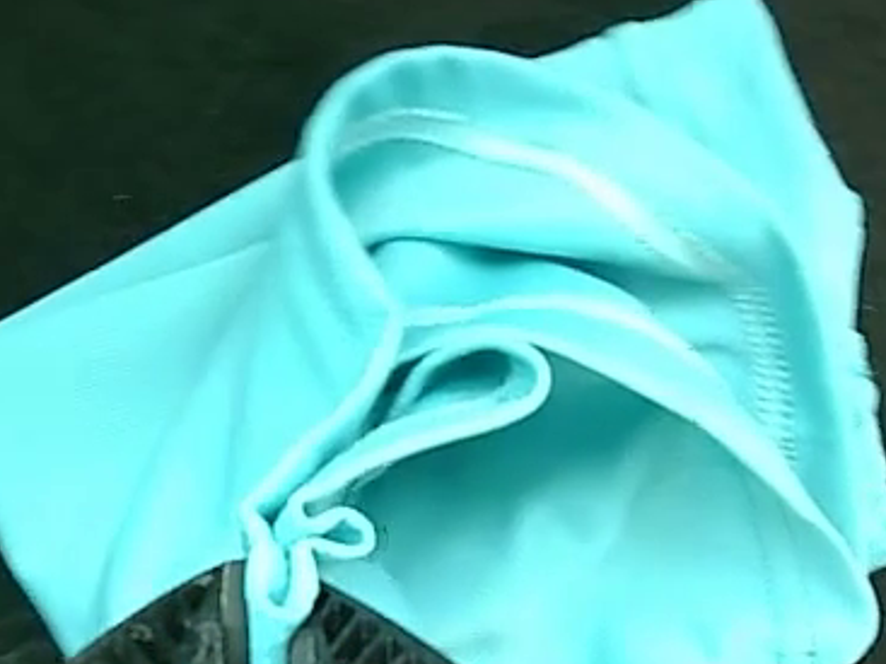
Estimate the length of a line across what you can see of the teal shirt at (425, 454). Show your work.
Physical span ≈ 15.5 cm
Endpoints: (56, 634), (860, 244)
Span in the image = √((860 - 56)² + (634 - 244)²) = 894 px
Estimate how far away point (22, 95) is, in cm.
20.8
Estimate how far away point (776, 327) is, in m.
0.185
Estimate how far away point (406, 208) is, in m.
0.180
